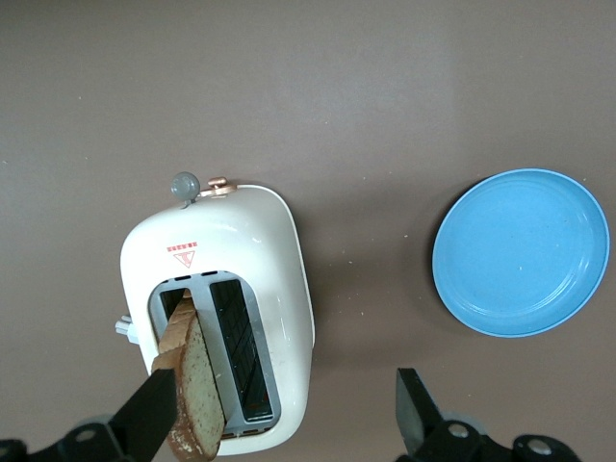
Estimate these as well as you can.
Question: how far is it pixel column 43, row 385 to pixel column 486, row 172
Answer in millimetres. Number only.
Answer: 633

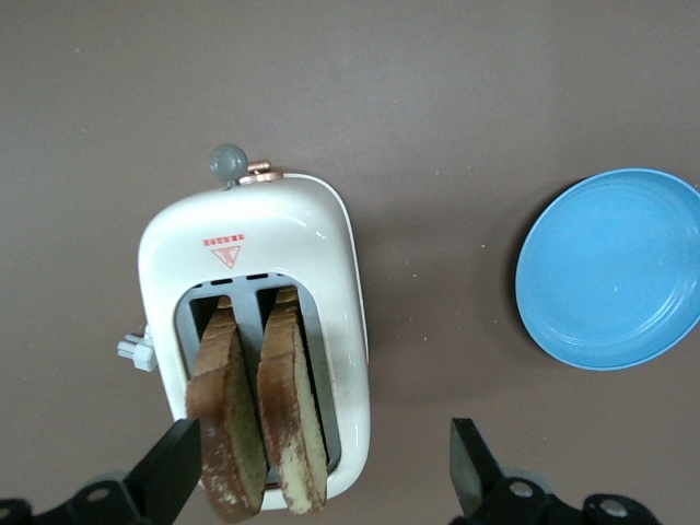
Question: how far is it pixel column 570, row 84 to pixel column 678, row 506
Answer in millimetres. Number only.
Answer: 493

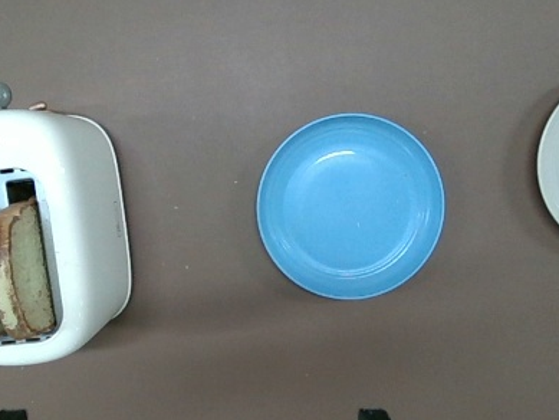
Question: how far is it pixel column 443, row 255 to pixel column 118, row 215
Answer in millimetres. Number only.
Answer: 358

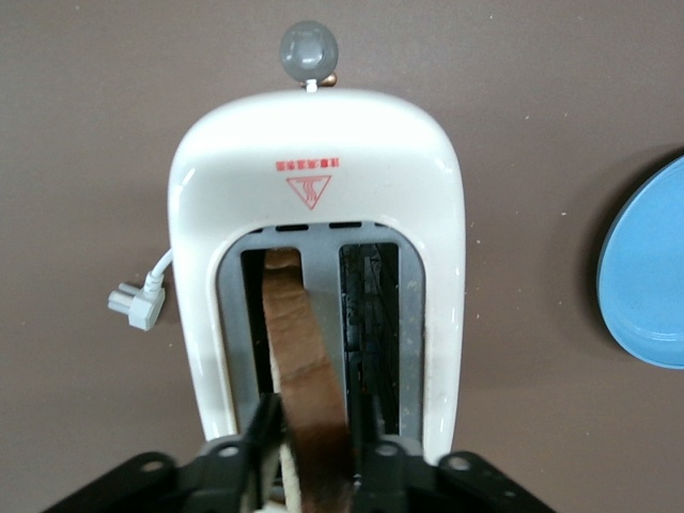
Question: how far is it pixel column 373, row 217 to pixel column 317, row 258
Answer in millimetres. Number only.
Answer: 29

